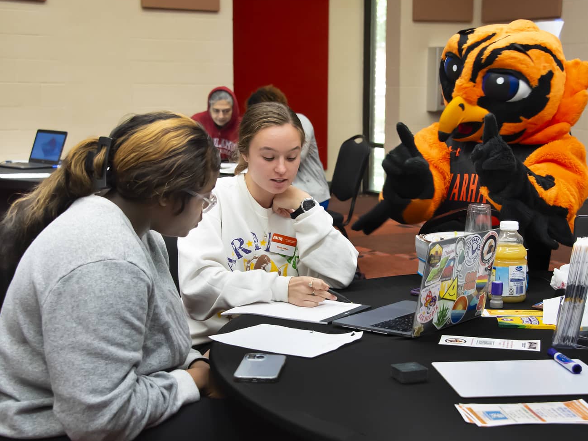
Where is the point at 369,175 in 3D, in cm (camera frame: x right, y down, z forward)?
(86, -51, 761)

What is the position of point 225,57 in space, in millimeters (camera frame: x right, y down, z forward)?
(-607, -1456, 6020)

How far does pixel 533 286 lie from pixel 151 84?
15.0 ft

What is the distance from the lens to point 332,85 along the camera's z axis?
24.7 ft

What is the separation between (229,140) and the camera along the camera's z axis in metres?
4.91

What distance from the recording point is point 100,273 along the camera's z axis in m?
1.11

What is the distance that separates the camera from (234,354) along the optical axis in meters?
1.36

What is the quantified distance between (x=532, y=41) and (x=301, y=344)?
1.77 m

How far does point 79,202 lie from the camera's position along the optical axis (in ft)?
4.15

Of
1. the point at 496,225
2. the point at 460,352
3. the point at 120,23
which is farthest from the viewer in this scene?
the point at 120,23

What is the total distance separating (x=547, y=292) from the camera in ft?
6.00

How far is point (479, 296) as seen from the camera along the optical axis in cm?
157

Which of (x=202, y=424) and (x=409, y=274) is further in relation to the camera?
(x=409, y=274)

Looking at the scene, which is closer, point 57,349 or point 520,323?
point 57,349

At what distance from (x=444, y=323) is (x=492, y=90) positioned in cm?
142

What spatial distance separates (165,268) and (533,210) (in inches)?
56.6

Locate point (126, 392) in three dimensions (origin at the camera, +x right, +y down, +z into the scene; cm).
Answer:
(-28, 29, 113)

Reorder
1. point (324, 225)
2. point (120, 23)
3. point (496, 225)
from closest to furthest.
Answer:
point (324, 225) < point (496, 225) < point (120, 23)

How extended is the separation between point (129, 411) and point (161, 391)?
0.11 m

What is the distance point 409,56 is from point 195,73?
2114mm

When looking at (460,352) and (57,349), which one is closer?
(57,349)

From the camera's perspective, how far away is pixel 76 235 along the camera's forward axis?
3.77ft

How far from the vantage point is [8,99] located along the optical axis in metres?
5.45
